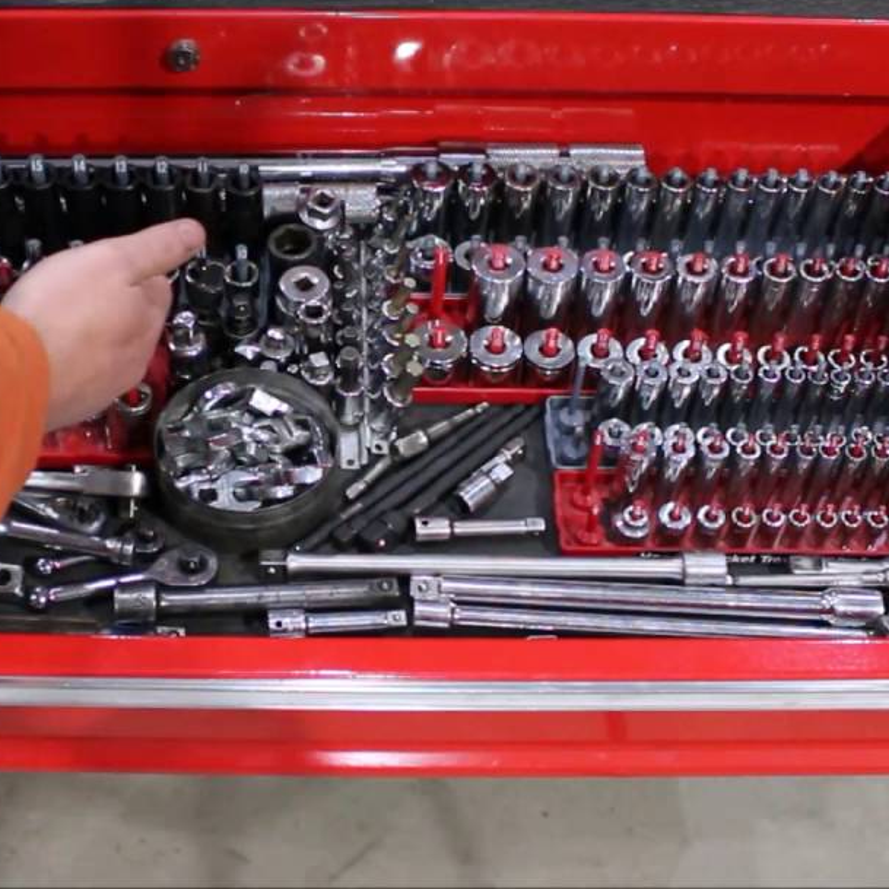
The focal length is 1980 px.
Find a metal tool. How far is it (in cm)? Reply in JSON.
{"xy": [659, 597], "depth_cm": 111.9}
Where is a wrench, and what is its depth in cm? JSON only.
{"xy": [154, 571], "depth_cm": 113.7}
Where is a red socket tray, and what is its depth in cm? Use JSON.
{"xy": [810, 540], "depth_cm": 115.0}
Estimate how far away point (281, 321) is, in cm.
122.6
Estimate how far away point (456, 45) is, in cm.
119.8
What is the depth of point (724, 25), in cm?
118.2
